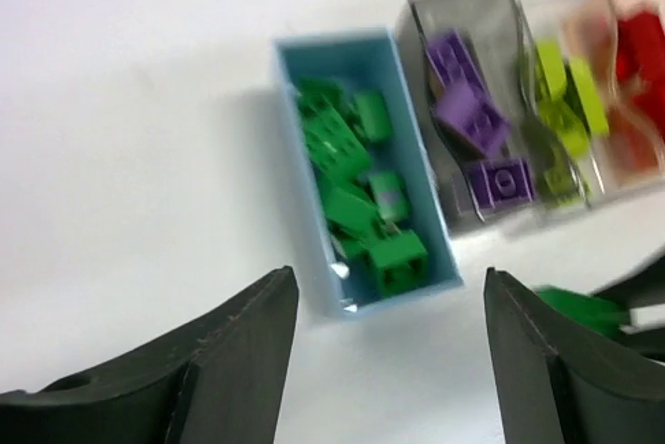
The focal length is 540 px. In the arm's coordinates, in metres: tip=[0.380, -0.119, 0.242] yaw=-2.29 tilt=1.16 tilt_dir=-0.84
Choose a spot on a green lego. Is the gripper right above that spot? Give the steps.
Green lego: pixel (385, 185)
Spot straight below the gripper: (311, 331)
Gap right in the picture ~ 0.040 m
Gap up in the picture ~ 0.092 m
Picture right, in the arm's axes = (cos(yaw), sin(yaw)) = (cos(-2.29), sin(-2.29)) = (-0.659, -0.752)
Picture up, in the arm's axes = (-sin(yaw), cos(yaw)) = (0.752, -0.659)
Move = gap right * picture right + gap up * picture up = 0.040 * (-0.659, -0.752) + 0.092 * (0.752, -0.659) = (0.043, -0.091) m
Target = tip + move = (0.380, -0.119) + (0.043, -0.091) = (0.423, -0.210) m
Distance to move = sqrt(0.043**2 + (-0.091)**2) = 0.101 m
Lined up (within 0.02 m)? 0.101 >= 0.02, so no
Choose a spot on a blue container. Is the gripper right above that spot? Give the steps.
Blue container: pixel (360, 62)
Spot straight below the gripper: (311, 331)
Gap right in the picture ~ 0.021 m
Gap up in the picture ~ 0.178 m
Picture right, in the arm's axes = (cos(yaw), sin(yaw)) = (cos(-2.29), sin(-2.29)) = (-0.659, -0.752)
Picture up, in the arm's axes = (-sin(yaw), cos(yaw)) = (0.752, -0.659)
Move = gap right * picture right + gap up * picture up = 0.021 * (-0.659, -0.752) + 0.178 * (0.752, -0.659) = (0.120, -0.133) m
Target = tip + move = (0.380, -0.119) + (0.120, -0.133) = (0.500, -0.252) m
Distance to move = sqrt(0.120**2 + (-0.133)**2) = 0.179 m
Lined up (within 0.02 m)? 0.179 >= 0.02, so no
